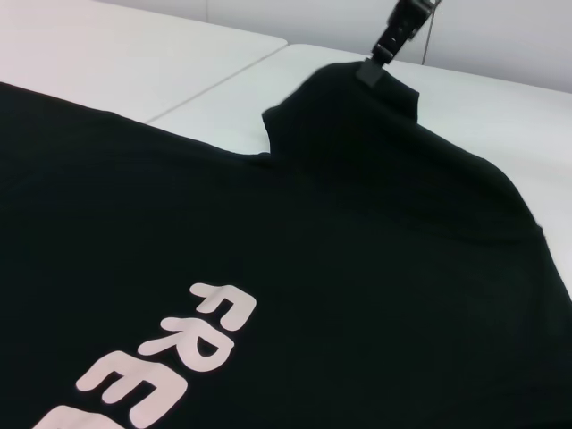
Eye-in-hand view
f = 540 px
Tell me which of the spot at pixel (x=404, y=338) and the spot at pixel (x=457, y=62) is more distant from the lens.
The spot at pixel (x=457, y=62) lies farther out.
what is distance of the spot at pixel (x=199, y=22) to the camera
0.918 meters, roughly.
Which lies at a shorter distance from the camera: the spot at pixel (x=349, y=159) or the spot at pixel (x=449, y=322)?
The spot at pixel (x=449, y=322), by the look of it.
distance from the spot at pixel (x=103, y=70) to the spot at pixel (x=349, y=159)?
0.380 meters
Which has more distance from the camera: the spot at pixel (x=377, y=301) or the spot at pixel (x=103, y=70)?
Farther: the spot at pixel (x=103, y=70)
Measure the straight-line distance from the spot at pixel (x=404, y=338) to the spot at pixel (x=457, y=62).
Approximately 0.610 meters.
